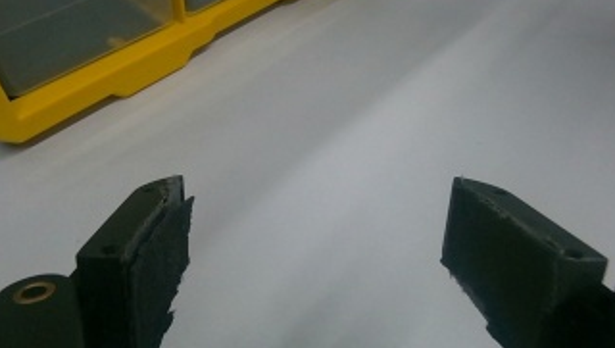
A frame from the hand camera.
### Distance of point <387, 245> from the lens? I need it in mm.
218

### Tell me how far into the scene point <283, 45> sits, measured from the camera. I need it in mm.
319

### What's the z-distance of point <97, 143> from the camera? I need it in mm.
239

### how much farther is point <158, 99> compared to point <41, 208>
I need it in mm.
60

### How far does point <22, 133> lie from the point of view of this shot? I need it in mm.
219

### Find the real distance, not the image one, between point <97, 143> and point <158, 99>. I need it in mm.
50

### From this vantage point, how far off is point <323, 318>? I need it in mm.
189

